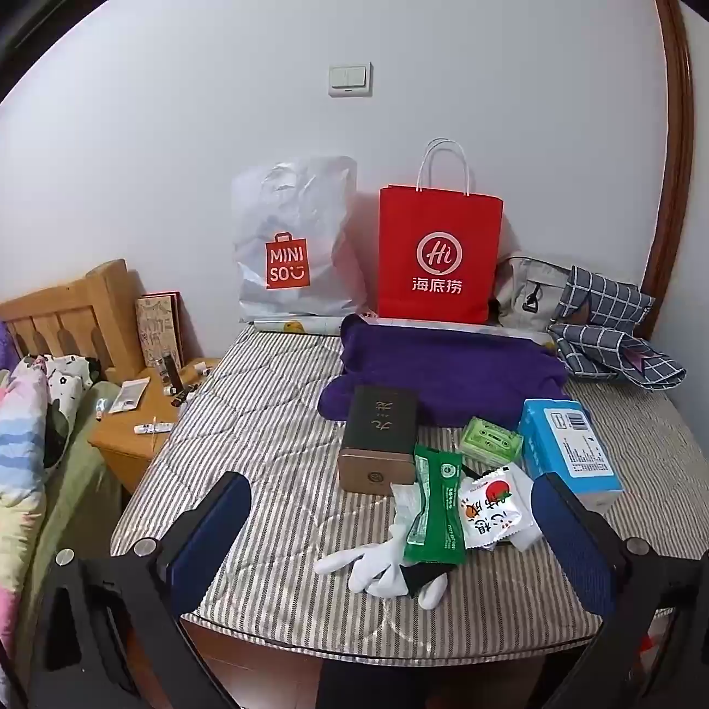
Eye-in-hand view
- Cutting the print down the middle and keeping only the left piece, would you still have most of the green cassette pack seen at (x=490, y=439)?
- no
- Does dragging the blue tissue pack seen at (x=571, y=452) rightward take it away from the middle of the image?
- yes
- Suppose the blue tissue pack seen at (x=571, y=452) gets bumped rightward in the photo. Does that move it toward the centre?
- no
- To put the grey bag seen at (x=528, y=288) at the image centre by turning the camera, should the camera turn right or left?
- right
